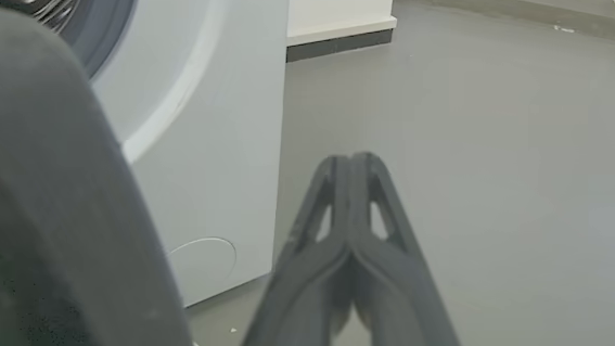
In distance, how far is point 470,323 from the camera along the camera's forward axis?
2.423ft

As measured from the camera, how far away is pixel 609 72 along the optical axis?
1.401m

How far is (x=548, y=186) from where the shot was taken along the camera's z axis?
98.8 centimetres

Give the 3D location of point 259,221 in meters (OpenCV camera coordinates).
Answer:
(-0.058, 0.059, 0.679)

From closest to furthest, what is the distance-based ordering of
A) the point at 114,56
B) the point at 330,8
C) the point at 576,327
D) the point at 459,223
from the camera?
the point at 114,56 < the point at 576,327 < the point at 459,223 < the point at 330,8

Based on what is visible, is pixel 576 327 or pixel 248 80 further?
pixel 576 327

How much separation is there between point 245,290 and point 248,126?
10.53 inches

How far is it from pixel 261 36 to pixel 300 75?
735 mm

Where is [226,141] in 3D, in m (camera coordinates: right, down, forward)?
(-0.085, -0.034, 0.577)

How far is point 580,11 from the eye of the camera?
164.9 cm

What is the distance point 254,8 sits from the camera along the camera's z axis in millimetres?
497

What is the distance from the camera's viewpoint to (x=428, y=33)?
4.943 feet

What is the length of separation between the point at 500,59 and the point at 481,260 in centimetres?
78.5

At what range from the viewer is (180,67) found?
1.688 ft

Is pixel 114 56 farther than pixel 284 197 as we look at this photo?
No

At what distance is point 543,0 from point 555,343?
135.3cm

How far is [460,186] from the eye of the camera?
3.192 ft

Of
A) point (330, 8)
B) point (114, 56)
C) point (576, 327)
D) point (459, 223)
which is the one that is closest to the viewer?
point (114, 56)

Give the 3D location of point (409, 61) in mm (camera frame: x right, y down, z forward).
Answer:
(262, -292, 1360)

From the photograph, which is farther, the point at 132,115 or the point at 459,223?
the point at 459,223

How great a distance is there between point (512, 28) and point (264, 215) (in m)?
1.254

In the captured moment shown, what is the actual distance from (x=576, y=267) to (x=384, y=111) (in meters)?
0.513

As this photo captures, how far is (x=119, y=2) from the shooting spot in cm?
45.1
